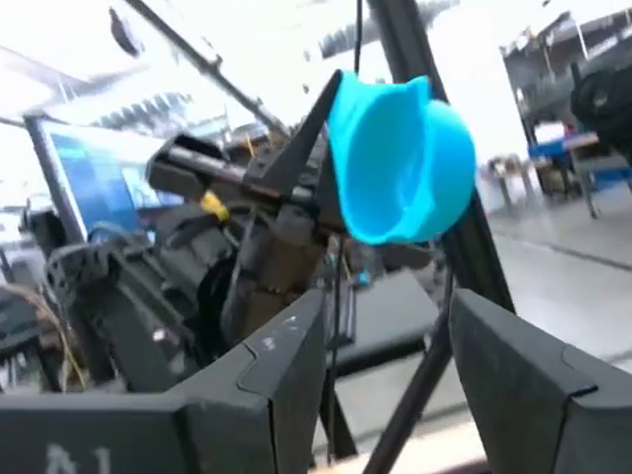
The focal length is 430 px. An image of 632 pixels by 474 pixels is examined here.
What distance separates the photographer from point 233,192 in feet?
0.881

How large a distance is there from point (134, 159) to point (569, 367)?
44.81 inches

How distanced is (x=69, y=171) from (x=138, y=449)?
953 mm

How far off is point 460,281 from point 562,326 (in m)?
2.614

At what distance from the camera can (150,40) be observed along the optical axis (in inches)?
144.59

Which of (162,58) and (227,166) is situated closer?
(227,166)

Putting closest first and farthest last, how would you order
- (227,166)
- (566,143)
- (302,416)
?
1. (302,416)
2. (227,166)
3. (566,143)

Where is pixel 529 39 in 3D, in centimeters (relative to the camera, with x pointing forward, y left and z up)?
(520.7, -268.4, 249.5)

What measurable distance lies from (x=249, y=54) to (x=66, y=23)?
4.998 feet

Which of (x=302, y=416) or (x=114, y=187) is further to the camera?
(x=114, y=187)

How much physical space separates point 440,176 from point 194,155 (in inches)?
6.91

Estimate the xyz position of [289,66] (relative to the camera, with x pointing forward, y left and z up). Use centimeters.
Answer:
(428.1, 25.6, 168.4)

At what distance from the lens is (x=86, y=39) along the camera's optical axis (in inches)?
141.47

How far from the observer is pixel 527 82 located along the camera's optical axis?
5.320 m

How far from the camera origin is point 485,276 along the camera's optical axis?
15.77 inches

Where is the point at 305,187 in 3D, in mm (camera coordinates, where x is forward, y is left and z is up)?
(260, 6, 30)

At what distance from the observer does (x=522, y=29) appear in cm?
513.1

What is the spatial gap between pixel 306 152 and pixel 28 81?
4.502 m

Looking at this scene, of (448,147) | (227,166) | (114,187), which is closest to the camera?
(448,147)

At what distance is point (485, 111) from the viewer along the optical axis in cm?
544.7

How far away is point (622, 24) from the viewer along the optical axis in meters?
4.987

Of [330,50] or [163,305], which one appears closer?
[163,305]

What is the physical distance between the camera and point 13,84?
375.1 cm
